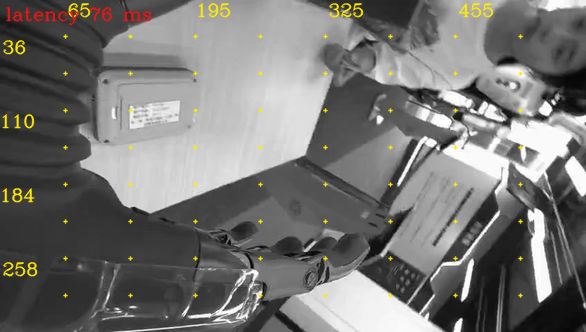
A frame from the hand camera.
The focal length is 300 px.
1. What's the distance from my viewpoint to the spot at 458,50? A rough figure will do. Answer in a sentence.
The depth is 847 millimetres.
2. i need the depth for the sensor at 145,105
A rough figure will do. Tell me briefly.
About 344 millimetres.
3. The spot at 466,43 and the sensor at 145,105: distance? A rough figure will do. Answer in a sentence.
My estimate is 864 millimetres.
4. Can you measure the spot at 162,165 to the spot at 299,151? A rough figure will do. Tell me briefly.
About 420 millimetres.
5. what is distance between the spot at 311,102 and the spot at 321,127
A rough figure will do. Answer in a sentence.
I'd say 2032 millimetres.
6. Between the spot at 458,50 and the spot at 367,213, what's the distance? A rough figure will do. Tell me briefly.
Just about 895 millimetres.
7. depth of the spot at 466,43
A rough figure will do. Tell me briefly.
Maybe 831 millimetres.
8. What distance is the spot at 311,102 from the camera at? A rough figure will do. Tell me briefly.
720 millimetres, roughly.
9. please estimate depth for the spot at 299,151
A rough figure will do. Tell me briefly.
799 millimetres from the camera.
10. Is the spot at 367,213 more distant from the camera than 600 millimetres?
Yes.
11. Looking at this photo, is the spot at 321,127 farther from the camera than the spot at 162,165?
Yes.
